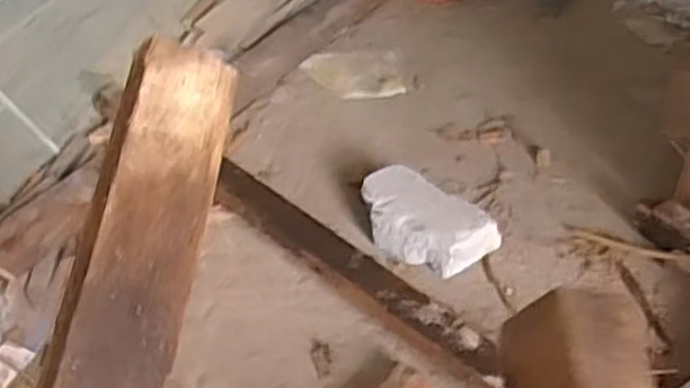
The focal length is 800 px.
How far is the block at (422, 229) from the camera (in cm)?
122.6
